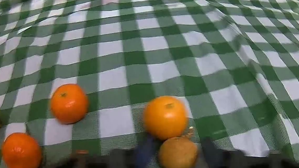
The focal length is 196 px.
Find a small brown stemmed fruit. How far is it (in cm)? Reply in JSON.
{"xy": [178, 154], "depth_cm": 13.9}
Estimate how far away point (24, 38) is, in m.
0.256
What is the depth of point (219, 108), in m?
0.199
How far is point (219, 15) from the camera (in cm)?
32.8
